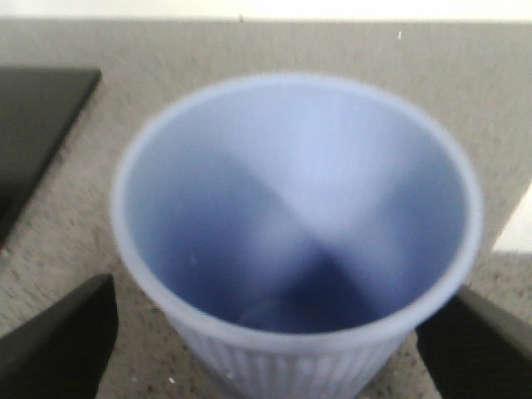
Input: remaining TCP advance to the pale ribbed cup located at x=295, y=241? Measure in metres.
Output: around 0.041 metres
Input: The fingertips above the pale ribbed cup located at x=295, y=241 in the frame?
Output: no
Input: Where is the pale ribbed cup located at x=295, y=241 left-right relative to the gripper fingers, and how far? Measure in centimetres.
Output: 1.0 centimetres right
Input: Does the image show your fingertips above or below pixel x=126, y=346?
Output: above
